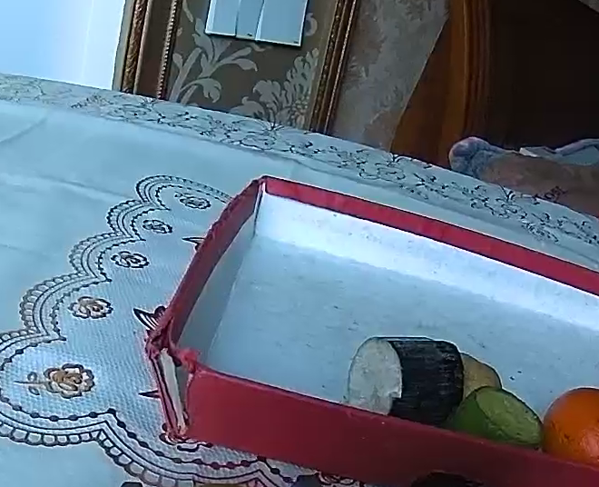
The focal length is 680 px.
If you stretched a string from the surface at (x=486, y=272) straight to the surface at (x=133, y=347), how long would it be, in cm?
About 21.4 cm, straight-line.
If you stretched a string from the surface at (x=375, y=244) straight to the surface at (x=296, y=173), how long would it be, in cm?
About 15.7 cm, straight-line.
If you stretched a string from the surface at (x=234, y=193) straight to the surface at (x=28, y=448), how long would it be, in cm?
About 28.8 cm, straight-line.
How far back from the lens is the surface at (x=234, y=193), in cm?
I'd estimate 45.6 cm.
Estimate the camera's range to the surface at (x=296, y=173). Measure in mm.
Around 520 mm.
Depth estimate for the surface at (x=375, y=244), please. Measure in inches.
14.9 in, roughly.
